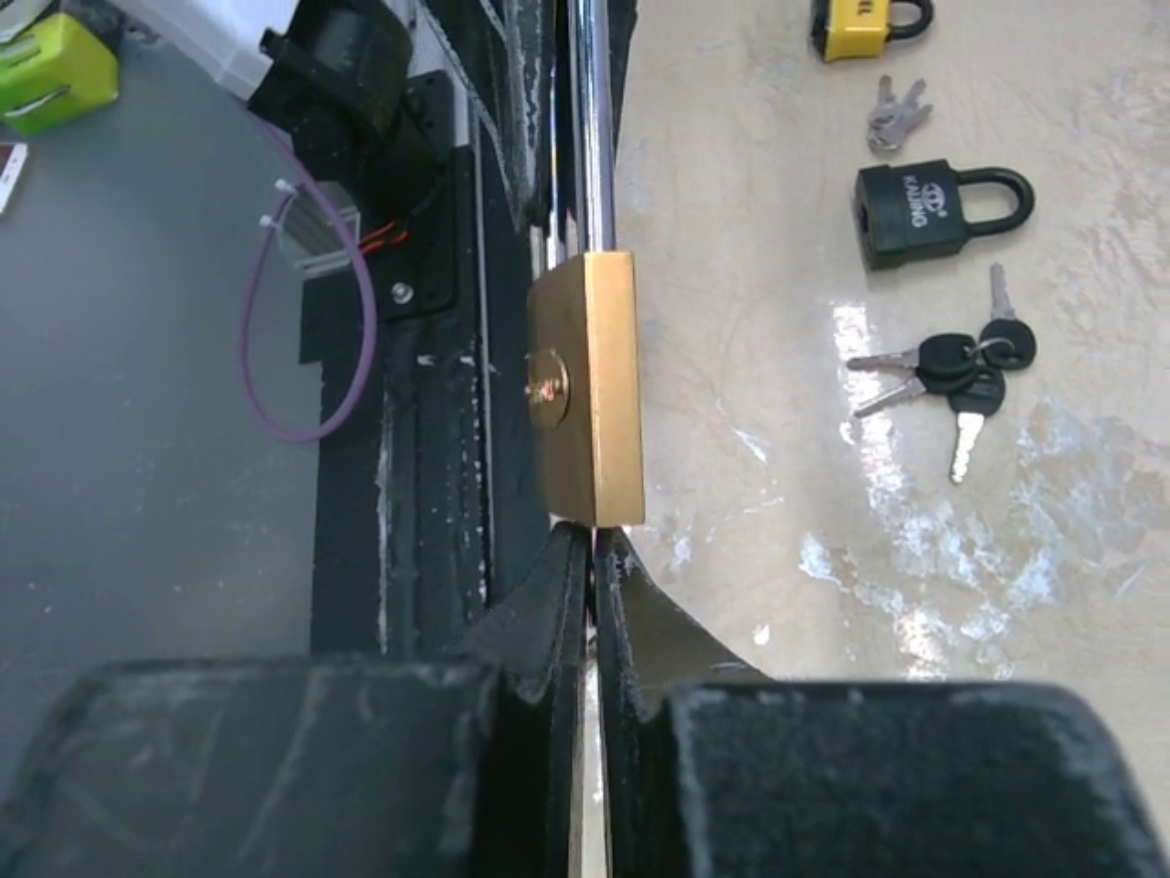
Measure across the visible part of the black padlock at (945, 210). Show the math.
True size ≈ 5.2 cm
Endpoints: (935, 162), (955, 253)
Size in the image = √((955 − 935)² + (253 − 162)²) = 93 px
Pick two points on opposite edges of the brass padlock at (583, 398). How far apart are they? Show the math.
True size ≈ 4.4 cm
Endpoints: (577, 256), (589, 525)
Size in the image = √((589 − 577)² + (525 − 256)²) = 269 px
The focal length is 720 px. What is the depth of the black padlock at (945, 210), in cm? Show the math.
Distance from the camera = focal length × true size / size in the image = 720 × 5.2 / 93 = 40.3 cm
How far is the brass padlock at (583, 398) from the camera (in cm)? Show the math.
Distance from the camera = focal length × true size / size in the image = 720 × 4.4 / 269 = 11.8 cm
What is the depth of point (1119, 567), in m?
0.33
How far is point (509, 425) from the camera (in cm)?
43.7
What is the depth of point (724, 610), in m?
0.37
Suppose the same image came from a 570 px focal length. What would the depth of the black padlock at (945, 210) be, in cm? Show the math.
Distance from the camera = focal length × true size / size in the image = 570 × 5.2 / 93 = 31.9 cm
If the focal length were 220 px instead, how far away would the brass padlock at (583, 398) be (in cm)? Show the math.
Distance from the camera = focal length × true size / size in the image = 220 × 4.4 / 269 = 3.6 cm
